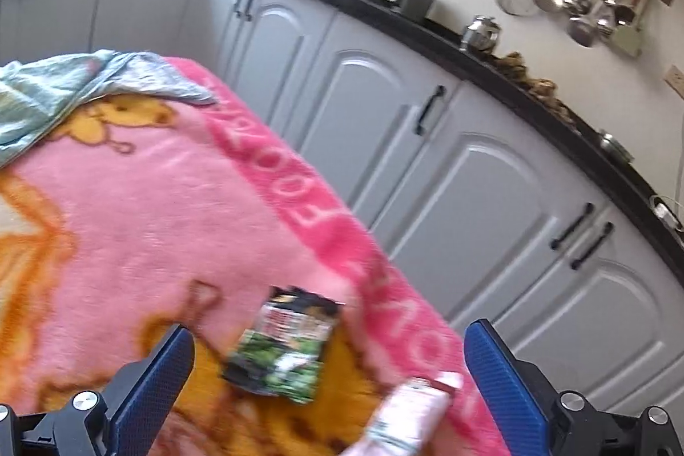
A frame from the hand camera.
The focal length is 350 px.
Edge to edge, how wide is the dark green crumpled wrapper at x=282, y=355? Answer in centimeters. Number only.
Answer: 4.7
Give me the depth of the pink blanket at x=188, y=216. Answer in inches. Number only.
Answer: 10.2
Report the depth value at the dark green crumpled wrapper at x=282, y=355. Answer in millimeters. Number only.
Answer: 193
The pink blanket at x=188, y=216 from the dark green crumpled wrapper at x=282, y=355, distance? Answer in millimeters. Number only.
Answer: 135
